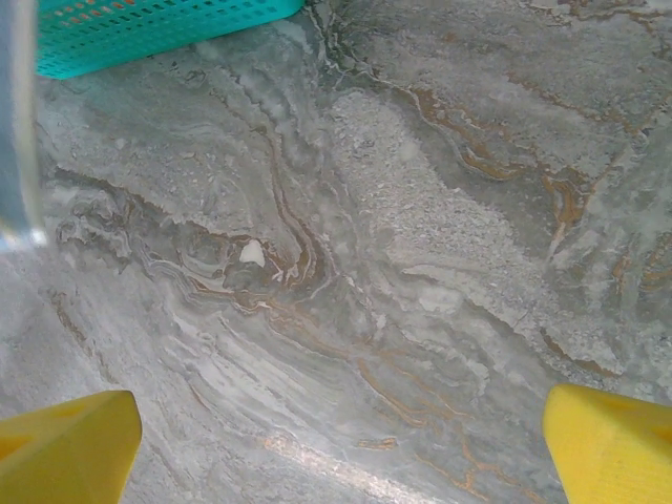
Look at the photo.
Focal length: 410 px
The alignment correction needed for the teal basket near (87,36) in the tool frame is 187 mm left and 89 mm up.
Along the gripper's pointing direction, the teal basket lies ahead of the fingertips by 275 mm.
